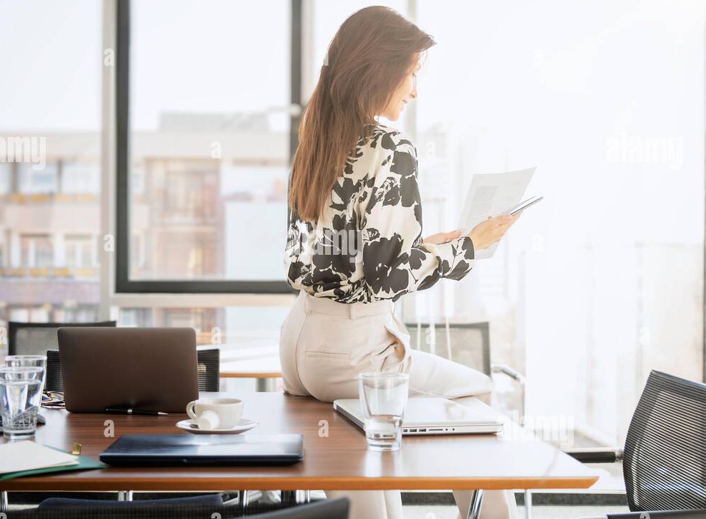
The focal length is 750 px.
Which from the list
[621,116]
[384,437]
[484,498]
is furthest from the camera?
[621,116]

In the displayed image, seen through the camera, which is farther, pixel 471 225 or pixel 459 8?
pixel 459 8

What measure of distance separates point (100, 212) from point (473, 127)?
191 centimetres

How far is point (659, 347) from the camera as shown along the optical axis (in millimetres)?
3581

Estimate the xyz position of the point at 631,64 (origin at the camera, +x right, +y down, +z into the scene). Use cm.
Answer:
(131, -92, 358)

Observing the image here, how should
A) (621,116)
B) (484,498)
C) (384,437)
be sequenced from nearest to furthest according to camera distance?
(384,437) → (484,498) → (621,116)

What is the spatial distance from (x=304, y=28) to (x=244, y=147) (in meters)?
0.67

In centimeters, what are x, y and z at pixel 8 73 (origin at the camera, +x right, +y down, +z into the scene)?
(-172, -93, 369)

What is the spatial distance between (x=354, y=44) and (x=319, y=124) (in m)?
0.22

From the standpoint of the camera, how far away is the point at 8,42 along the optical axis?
370 centimetres

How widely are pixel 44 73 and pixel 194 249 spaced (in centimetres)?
115

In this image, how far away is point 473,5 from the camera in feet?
12.2

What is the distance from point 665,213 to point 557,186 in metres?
0.52

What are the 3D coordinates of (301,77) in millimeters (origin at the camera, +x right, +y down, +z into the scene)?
(-257, -910, 3747)

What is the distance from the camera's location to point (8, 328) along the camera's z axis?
2.97 meters

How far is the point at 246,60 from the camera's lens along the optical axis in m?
3.76

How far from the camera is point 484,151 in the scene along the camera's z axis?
3.66 m

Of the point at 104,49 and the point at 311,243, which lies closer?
the point at 311,243

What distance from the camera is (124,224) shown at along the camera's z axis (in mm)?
3756

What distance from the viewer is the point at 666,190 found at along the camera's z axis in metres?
3.58

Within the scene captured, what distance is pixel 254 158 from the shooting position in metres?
3.76

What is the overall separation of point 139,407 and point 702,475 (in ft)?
3.82

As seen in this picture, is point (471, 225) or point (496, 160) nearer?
point (471, 225)
